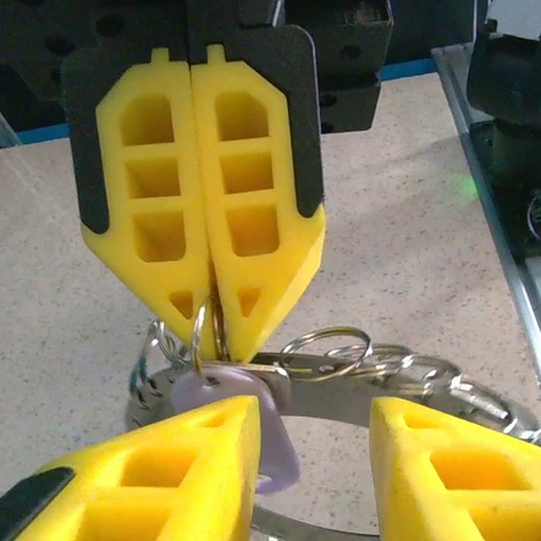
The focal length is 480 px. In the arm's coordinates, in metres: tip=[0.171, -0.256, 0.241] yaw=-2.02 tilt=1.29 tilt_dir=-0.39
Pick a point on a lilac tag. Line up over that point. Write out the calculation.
Lilac tag: pixel (192, 393)
Going straight down, the gripper lands: below the image
Gap right in the image ≈ -0.025 m
Gap up in the image ≈ 0.007 m
Image right, in the arm's axes = (cos(yaw), sin(yaw)) = (cos(-2.02), sin(-2.02)) = (-0.434, -0.901)
Image up, in the arm's axes = (-sin(yaw), cos(yaw)) = (0.901, -0.434)
Move = gap right * image right + gap up * image up = -0.025 * (-0.434, -0.901) + 0.007 * (0.901, -0.434) = (0.017, 0.019) m
Goal = tip + move = (0.171, -0.256) + (0.017, 0.019) = (0.188, -0.237) m
Distance to move = sqrt(0.017^2 + 0.019^2) = 0.025 m
Lined up before moving (within 0.02 m)? 0.025 >= 0.02, so no
